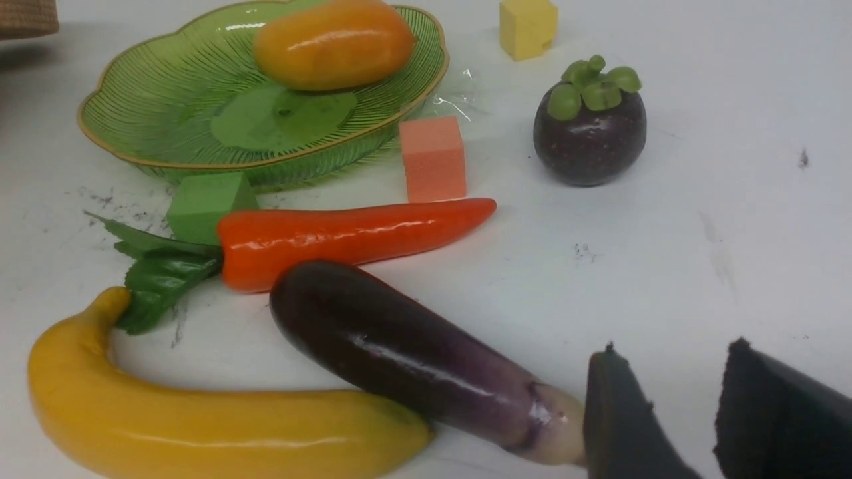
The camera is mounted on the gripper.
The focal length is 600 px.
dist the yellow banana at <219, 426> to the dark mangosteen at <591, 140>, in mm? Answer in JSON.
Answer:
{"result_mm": 230}
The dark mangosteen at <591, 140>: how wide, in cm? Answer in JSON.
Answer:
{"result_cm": 6.3}
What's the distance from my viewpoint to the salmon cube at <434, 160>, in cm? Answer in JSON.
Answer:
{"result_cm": 34.0}
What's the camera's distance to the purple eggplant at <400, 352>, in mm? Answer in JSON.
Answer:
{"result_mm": 235}
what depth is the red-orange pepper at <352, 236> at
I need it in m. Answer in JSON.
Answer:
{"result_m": 0.309}
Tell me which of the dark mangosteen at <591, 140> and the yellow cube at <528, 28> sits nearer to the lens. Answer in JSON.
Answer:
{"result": "dark mangosteen"}
